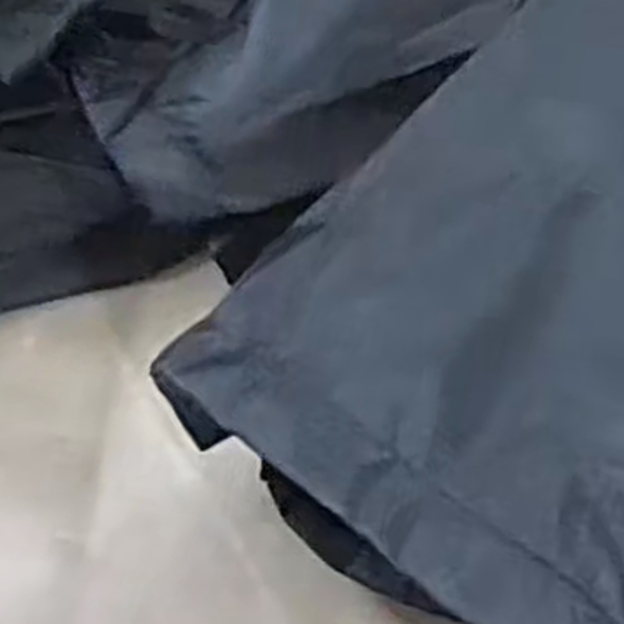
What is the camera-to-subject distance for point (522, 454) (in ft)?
0.99

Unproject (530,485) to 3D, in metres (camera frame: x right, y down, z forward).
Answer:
(0.060, 0.047, 0.296)

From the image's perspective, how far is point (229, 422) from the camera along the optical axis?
359mm

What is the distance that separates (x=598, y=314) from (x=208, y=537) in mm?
207

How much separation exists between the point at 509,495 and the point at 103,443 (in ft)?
0.77

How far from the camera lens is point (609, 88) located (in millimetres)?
353

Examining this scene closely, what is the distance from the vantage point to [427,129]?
387 mm

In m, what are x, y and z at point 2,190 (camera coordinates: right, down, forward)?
(-0.141, -0.057, 0.514)

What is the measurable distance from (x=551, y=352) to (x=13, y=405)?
278 mm

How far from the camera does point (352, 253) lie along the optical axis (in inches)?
14.88

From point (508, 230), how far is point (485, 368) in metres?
0.05

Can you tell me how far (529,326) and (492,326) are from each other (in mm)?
12

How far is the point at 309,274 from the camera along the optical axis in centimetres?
38.2

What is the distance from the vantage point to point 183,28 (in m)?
0.52

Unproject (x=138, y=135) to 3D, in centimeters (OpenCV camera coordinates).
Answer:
(-8.0, -8.3, 51.0)

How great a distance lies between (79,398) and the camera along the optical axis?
50.0 centimetres

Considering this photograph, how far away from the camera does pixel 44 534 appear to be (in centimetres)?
46.9
